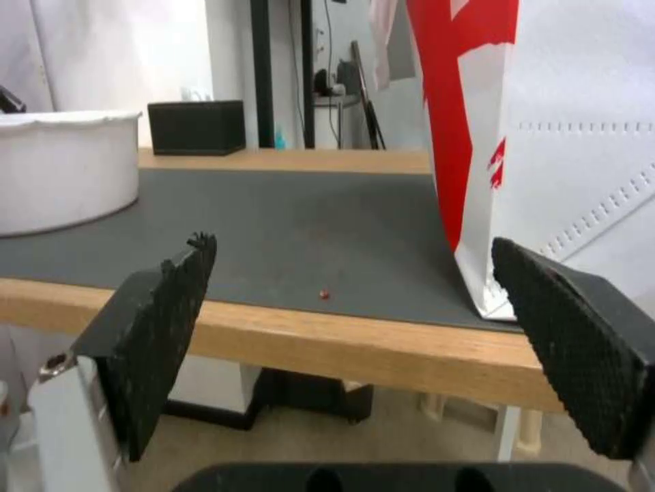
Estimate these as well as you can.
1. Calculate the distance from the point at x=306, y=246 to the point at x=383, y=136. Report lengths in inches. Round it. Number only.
114
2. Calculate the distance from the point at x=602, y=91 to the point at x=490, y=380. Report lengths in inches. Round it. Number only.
6
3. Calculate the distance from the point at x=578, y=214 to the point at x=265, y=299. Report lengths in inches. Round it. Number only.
9
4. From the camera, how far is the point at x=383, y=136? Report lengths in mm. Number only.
3094
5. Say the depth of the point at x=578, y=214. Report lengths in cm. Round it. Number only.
21
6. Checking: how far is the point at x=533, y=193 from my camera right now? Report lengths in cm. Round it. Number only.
21
